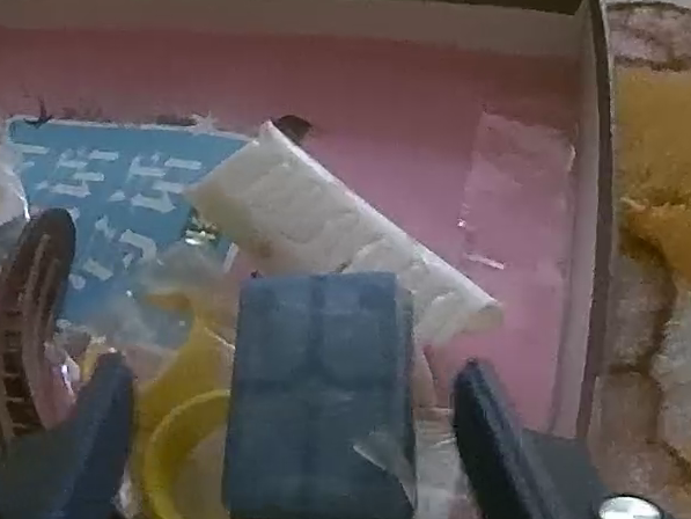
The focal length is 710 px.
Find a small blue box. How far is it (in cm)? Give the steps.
Pixel: (322, 431)
Edges: (230, 398), (409, 398)
Apparent span = 409 - 230 = 179 px
Real span ≈ 2.9 cm
Depth = focal length * real span / apparent span = 710 * 2.9 / 179 = 11.5 cm
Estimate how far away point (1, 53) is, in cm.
31.1
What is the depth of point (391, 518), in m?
0.103
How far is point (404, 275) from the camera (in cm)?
14.5
